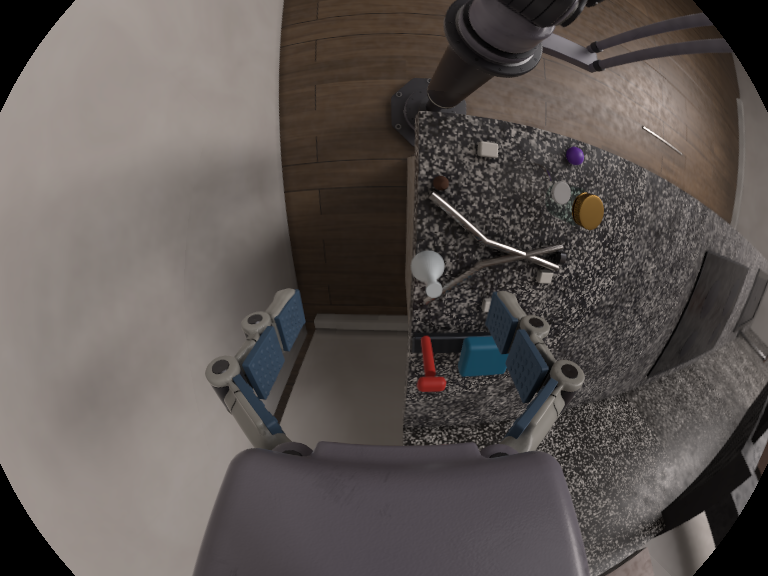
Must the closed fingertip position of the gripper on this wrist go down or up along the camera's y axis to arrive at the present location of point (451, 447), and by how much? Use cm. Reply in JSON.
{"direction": "down", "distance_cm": 2.6}

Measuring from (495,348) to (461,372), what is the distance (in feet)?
0.24

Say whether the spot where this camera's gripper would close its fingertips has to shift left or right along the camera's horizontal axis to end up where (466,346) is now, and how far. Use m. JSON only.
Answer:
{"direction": "right", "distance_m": 0.127}

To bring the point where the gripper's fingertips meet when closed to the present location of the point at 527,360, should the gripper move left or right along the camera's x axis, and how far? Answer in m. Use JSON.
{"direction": "right", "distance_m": 0.053}

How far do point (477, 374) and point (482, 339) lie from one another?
0.225ft

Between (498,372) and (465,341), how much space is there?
0.314 ft

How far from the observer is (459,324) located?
46.1 centimetres

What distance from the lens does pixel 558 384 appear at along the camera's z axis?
0.239 feet

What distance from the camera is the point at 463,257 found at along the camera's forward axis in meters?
0.40

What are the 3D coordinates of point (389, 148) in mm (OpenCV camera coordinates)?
(27, -676, 1107)

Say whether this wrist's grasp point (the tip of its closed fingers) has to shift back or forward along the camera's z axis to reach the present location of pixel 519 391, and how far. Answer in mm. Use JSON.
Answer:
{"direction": "back", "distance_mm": 45}

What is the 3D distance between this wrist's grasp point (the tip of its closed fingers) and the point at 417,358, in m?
0.40

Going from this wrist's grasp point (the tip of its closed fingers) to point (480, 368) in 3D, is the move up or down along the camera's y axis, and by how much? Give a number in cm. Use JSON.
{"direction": "down", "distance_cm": 12.9}

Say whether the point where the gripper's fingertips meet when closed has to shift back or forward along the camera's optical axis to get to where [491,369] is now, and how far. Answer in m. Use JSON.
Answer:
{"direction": "forward", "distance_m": 0.266}

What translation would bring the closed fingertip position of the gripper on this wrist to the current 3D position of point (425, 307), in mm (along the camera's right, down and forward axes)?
(67, 24, 306)

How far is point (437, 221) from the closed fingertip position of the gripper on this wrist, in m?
0.27

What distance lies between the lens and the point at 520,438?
0.06 m

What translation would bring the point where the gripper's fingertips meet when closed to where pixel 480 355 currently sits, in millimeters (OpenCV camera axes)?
(152, 101, 249)

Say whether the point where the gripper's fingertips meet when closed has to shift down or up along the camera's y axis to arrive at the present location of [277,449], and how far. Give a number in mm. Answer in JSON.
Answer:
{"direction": "down", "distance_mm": 33}

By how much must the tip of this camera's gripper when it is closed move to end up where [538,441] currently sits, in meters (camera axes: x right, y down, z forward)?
(0.043, 0.039, -0.079)
